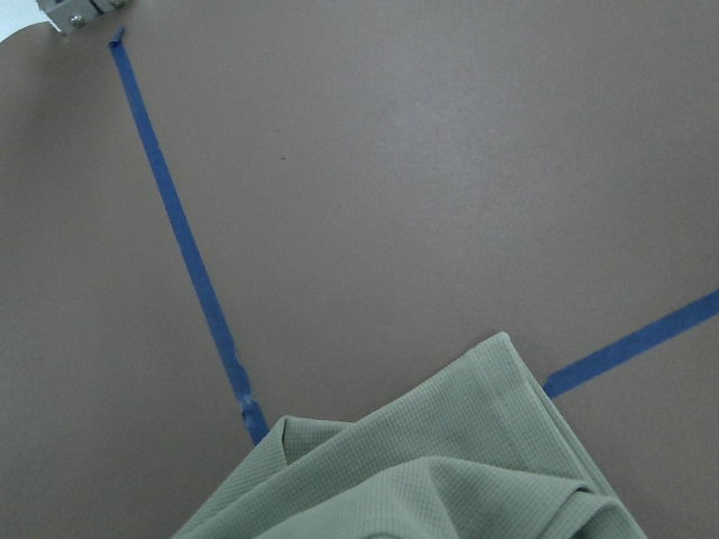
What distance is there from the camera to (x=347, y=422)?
250 mm

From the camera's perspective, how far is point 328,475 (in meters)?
0.24

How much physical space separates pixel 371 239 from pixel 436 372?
0.08 m

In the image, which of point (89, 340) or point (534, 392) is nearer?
point (534, 392)

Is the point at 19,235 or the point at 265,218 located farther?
the point at 19,235

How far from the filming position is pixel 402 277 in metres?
0.27

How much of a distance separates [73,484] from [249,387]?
10.4cm

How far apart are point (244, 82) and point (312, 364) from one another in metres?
0.20

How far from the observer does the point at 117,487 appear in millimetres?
261

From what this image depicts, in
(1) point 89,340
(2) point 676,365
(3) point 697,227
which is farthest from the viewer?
(1) point 89,340

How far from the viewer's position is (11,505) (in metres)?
0.27

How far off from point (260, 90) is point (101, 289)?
159mm

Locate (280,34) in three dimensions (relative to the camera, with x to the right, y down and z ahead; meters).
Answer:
(-0.055, -0.159, 0.354)

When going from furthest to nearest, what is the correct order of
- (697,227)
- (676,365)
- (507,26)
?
(507,26), (697,227), (676,365)

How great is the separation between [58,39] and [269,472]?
0.36m

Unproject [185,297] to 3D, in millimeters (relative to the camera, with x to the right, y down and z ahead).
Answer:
(-99, 17, 294)

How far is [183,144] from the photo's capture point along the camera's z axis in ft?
1.10

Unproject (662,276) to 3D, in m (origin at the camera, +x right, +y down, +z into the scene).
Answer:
(0.145, 0.004, 0.250)

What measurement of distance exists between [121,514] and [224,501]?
0.179 feet

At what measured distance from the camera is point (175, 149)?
0.34 meters

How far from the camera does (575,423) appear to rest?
233mm

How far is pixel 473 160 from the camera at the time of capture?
0.29 meters

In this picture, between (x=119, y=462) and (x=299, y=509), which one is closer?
(x=299, y=509)
